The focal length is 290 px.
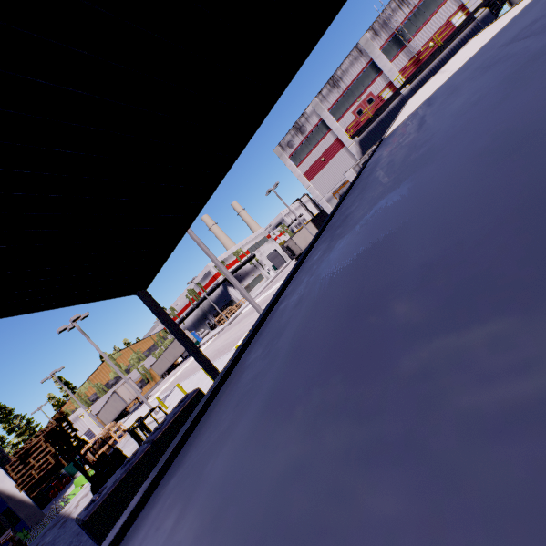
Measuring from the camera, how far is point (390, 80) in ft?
107

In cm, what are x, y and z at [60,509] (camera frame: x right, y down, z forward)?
(-1422, 1584, 1941)

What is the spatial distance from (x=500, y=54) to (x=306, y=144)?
137ft

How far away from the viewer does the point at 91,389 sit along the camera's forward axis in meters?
51.6

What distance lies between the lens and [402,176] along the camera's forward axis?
1511 mm

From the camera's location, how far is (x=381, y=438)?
0.38 metres

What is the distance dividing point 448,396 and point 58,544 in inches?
819

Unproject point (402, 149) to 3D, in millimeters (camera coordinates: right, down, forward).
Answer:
(1000, -953, 2268)

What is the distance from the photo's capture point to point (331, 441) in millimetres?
439

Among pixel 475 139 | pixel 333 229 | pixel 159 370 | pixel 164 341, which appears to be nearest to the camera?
pixel 475 139

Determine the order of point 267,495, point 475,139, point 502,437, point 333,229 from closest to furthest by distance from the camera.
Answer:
point 502,437 → point 267,495 → point 475,139 → point 333,229

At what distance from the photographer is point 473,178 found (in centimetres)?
79

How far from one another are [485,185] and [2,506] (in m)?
33.7

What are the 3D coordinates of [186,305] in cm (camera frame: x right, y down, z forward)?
(-2065, 779, 6900)

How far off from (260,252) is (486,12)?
53.0m

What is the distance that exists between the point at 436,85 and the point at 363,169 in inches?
142

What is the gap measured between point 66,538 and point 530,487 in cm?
2050

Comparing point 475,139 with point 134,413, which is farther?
point 134,413

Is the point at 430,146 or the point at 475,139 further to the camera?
the point at 430,146

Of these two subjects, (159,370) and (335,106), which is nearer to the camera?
(335,106)

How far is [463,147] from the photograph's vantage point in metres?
1.08

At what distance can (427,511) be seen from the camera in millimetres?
274

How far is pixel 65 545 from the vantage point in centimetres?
1266
